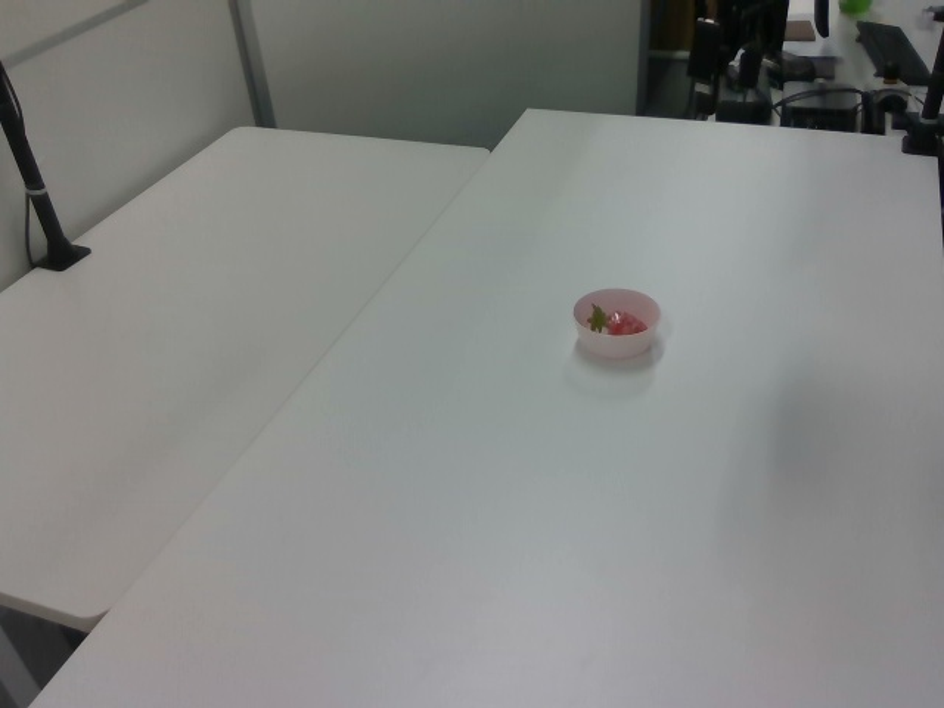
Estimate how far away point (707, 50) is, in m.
0.917
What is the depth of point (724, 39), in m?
0.937
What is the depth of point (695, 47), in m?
0.924
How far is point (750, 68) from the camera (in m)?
1.018
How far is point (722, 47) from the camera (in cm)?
95.5
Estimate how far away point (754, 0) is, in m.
0.905
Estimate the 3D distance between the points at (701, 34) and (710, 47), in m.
0.016
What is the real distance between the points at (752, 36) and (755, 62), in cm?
4.4
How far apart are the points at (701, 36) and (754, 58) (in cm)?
12.5
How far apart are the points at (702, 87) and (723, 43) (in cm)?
4.8
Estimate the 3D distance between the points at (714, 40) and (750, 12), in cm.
7.2
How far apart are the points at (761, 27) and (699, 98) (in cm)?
10.1
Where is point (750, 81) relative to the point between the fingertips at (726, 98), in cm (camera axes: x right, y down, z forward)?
3.2, -2.4, 1.8
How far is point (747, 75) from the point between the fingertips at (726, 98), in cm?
4.4
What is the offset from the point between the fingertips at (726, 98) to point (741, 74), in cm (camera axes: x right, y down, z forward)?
2.3, -3.3, 2.1
